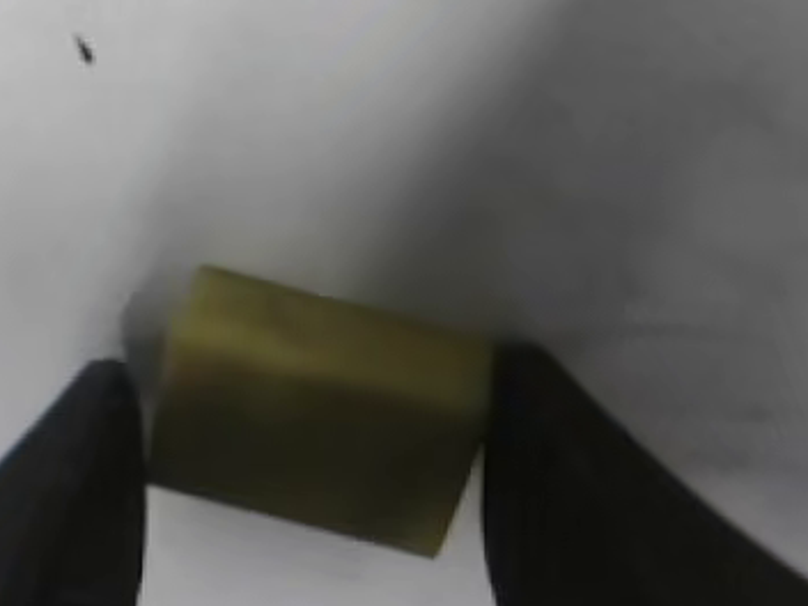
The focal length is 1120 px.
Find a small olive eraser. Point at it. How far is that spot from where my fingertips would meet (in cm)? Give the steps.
Where the fingertips would meet: pixel (318, 448), depth: about 12.1 cm
Small olive eraser: pixel (317, 412), depth: about 11.3 cm
Ahead = object depth - fingertip depth = 11.3 - 12.1 = -0.8 cm
Right of the fingertips: about 0.0 cm
Down from the fingertips: about -0.5 cm
Total distance = sqrt(ahead^2 + right^2 + down^2) = sqrt((-0.8)^2 + 0.0^2 + (-0.5)^2) = 0.9 cm
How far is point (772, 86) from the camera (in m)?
0.10
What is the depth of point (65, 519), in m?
0.09
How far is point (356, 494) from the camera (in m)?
0.12
